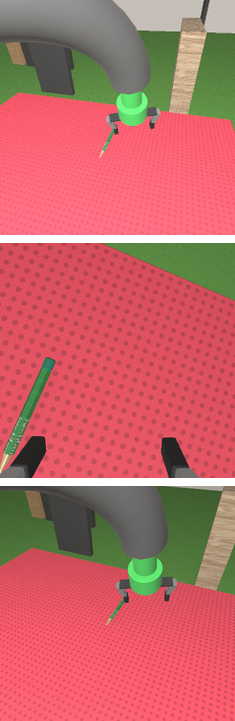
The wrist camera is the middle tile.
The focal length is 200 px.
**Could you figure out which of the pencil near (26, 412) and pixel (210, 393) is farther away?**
pixel (210, 393)

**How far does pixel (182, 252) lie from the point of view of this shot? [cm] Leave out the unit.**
95.0

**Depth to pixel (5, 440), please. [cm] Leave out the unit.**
18.5

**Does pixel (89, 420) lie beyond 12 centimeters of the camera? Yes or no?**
yes

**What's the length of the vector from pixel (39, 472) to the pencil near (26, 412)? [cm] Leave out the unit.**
6.0

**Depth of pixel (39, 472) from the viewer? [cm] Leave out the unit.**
18.4

